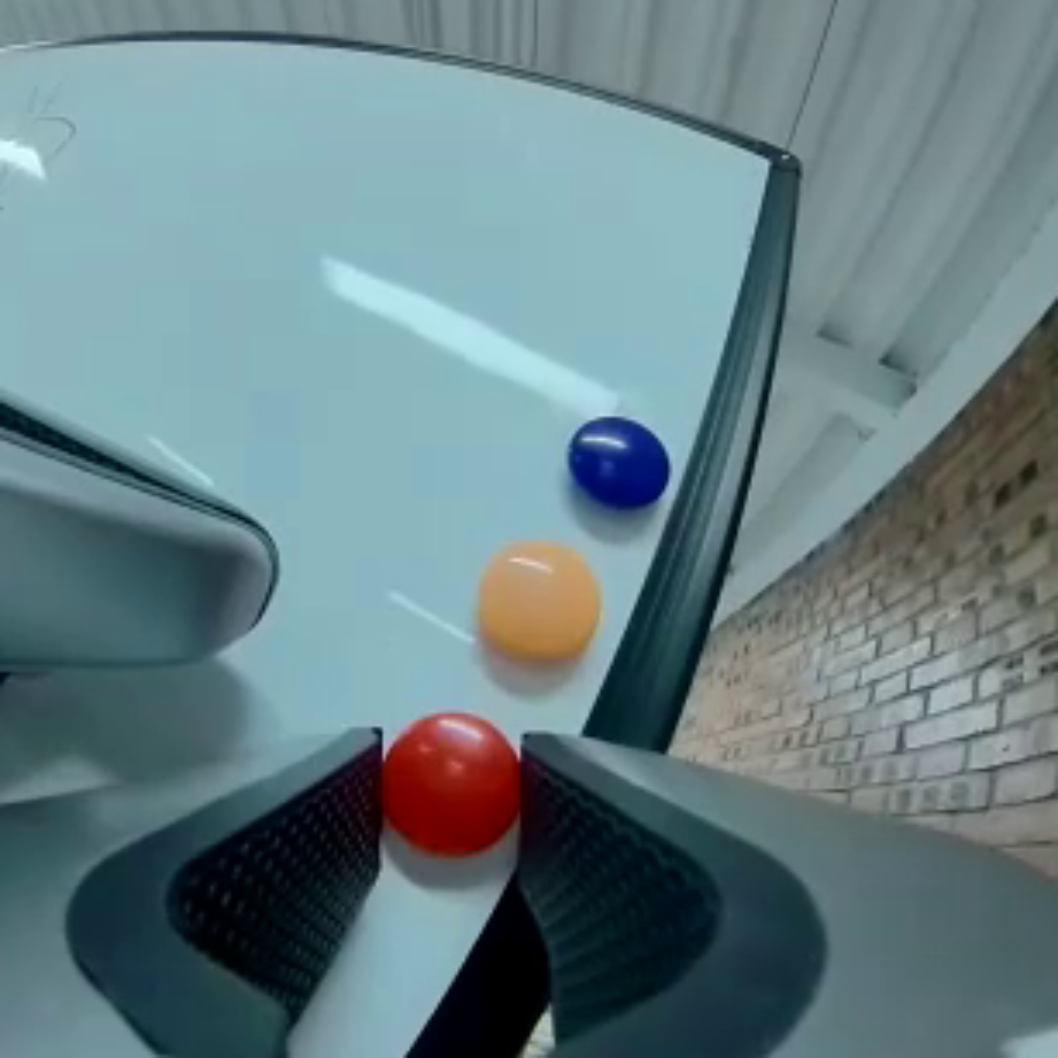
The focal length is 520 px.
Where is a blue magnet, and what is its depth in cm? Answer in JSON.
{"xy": [618, 460], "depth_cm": 13.8}
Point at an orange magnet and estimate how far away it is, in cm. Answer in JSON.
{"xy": [539, 604], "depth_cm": 11.9}
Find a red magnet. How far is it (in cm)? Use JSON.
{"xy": [449, 780], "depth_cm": 10.8}
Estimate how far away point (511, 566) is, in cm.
12.3
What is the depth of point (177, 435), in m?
0.148
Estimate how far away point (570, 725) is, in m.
0.112
